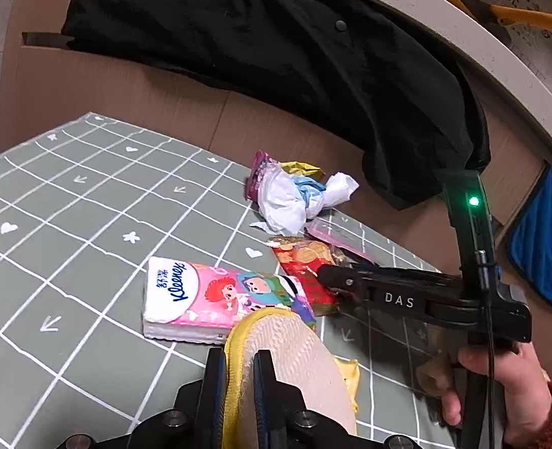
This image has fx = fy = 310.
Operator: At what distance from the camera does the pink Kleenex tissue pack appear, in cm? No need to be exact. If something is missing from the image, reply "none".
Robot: 17 cm
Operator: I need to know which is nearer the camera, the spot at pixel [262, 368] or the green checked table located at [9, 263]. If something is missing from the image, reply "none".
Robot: the spot at pixel [262, 368]
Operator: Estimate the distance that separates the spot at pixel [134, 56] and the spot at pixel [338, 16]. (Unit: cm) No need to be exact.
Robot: 28 cm
